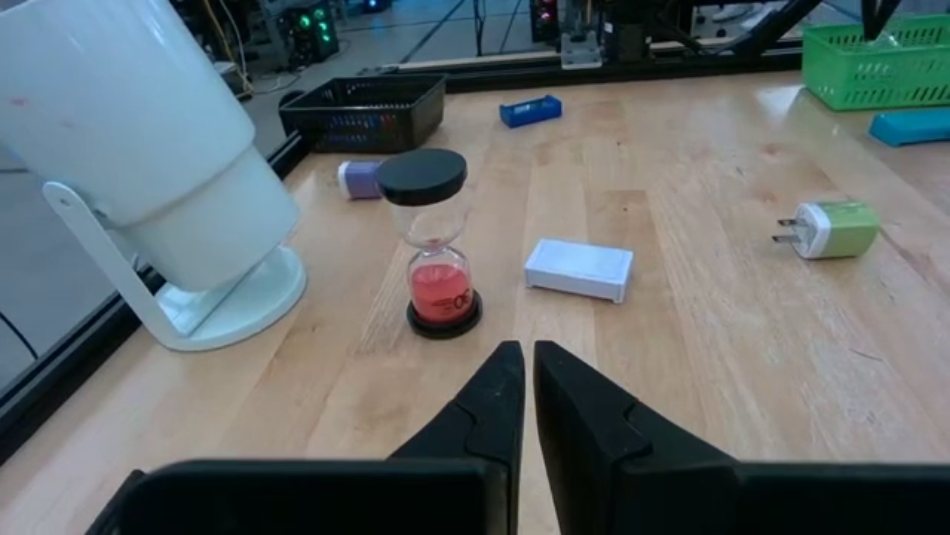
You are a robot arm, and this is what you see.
How long is the white block?
=> 61 mm
Which of the white block and the hourglass is at the greater distance from the camera?
=> the white block
From the camera's point of view, which is nearer: the green-and-white plug adapter or the white cylinder?
=> the white cylinder
